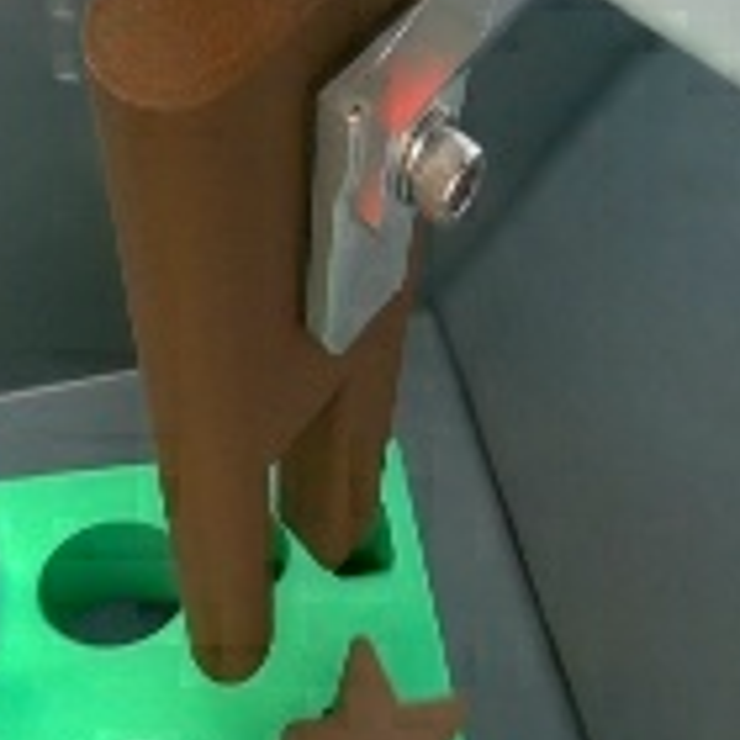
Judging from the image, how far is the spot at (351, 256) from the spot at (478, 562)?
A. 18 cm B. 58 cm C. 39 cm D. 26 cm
D

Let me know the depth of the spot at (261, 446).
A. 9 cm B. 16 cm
B

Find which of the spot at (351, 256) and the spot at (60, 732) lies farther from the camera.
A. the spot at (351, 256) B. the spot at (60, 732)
B

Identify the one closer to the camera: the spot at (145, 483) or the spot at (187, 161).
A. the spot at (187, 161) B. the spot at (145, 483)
A

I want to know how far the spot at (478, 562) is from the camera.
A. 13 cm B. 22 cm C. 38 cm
C

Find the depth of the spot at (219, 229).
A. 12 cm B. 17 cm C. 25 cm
A

